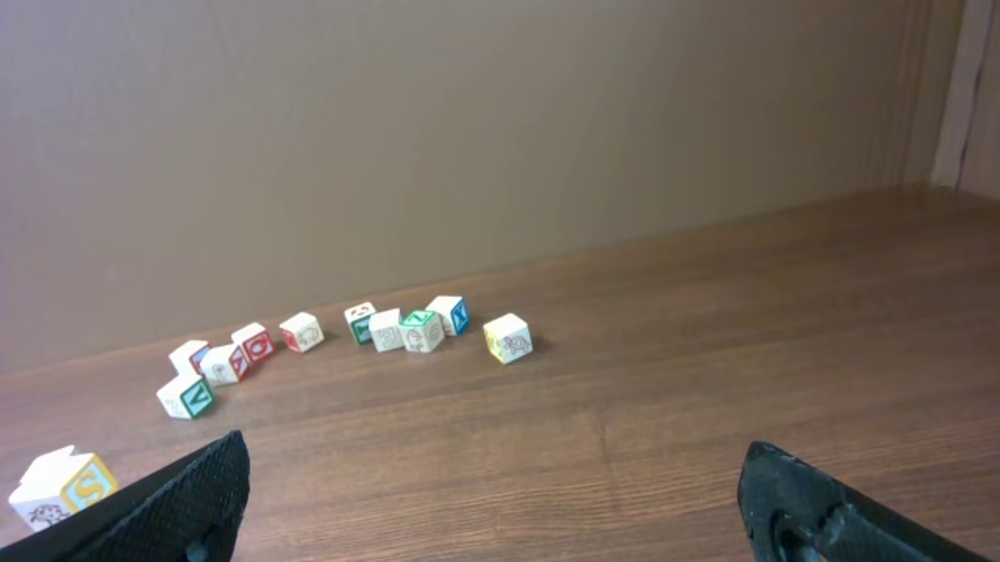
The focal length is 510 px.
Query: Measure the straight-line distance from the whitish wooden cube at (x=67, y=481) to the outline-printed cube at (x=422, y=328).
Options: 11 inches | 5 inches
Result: 11 inches
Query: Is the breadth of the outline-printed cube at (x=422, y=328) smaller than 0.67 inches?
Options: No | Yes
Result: No
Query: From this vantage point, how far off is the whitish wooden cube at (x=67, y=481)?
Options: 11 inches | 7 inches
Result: 11 inches
